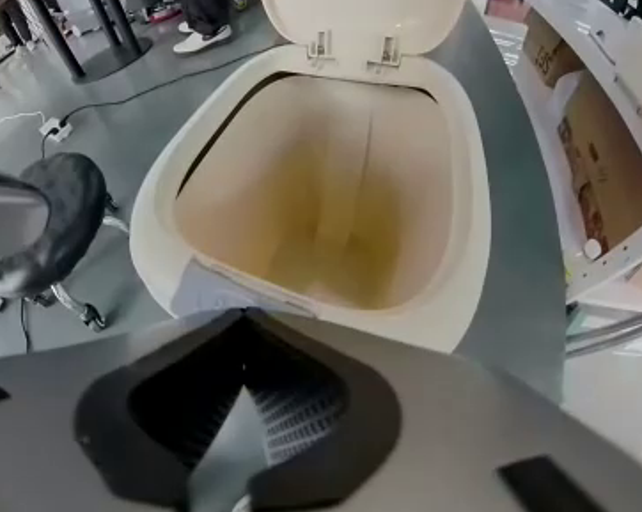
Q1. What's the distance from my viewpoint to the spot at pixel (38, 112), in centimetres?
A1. Roughly 78.3 cm.

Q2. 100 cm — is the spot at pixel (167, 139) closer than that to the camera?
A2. yes

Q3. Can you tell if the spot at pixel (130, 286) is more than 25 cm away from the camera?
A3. yes

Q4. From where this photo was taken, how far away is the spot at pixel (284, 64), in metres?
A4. Looks like 0.223 m.

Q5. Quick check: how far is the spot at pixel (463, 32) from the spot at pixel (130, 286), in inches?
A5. Best guess: 65.1 in.

